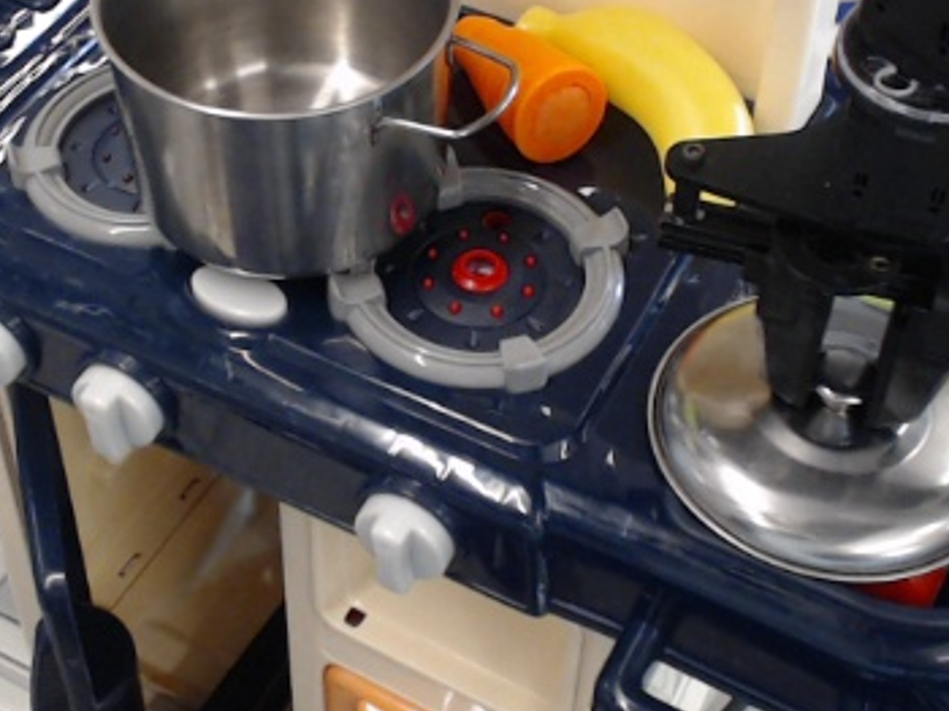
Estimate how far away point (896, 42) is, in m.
0.331
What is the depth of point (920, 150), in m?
0.344
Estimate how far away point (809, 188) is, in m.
0.373
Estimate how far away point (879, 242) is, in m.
0.363
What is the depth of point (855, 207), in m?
0.361
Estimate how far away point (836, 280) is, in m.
0.389
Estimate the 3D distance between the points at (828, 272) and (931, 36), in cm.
8.1
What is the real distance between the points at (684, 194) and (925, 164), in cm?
6.1
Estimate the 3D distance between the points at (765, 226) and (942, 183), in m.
0.052
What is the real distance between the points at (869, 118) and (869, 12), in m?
0.023
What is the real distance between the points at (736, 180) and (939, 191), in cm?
4.6
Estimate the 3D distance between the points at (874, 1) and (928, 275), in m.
0.079
